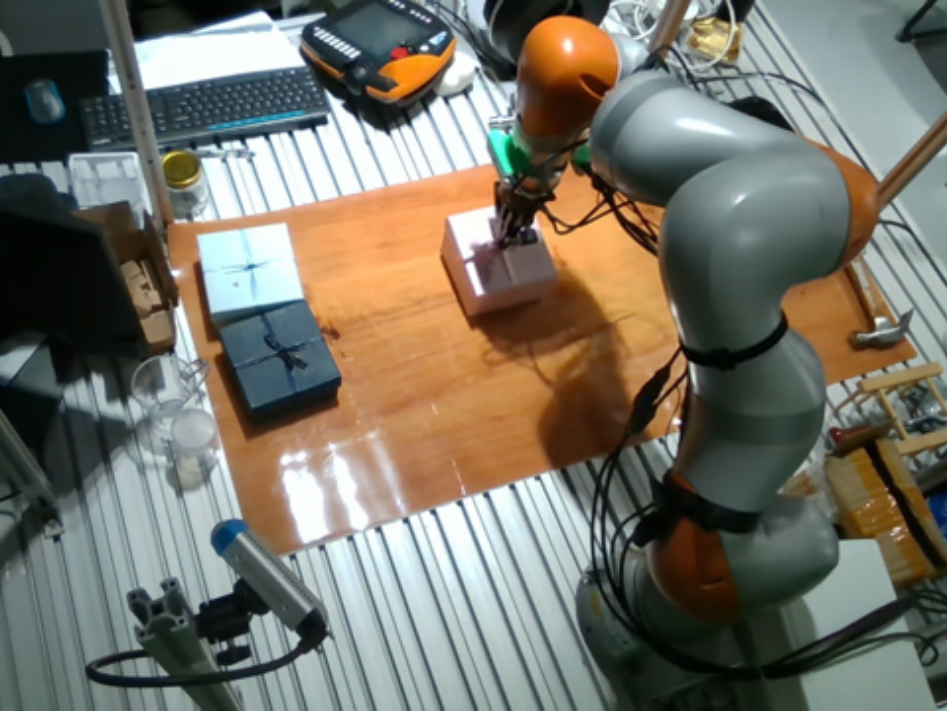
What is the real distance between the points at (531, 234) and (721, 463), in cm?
56.0
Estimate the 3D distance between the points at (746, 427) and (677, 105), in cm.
34.8
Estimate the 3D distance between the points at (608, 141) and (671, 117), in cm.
7.6
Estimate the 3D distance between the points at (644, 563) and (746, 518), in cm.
13.0
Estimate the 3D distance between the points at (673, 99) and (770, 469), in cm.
40.3
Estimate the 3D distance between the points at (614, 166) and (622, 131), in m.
0.040
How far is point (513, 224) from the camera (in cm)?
141.3
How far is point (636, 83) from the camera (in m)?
1.002
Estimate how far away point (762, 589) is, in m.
0.955
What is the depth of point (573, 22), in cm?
110.8
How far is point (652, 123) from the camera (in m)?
0.961
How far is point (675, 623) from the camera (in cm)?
99.1
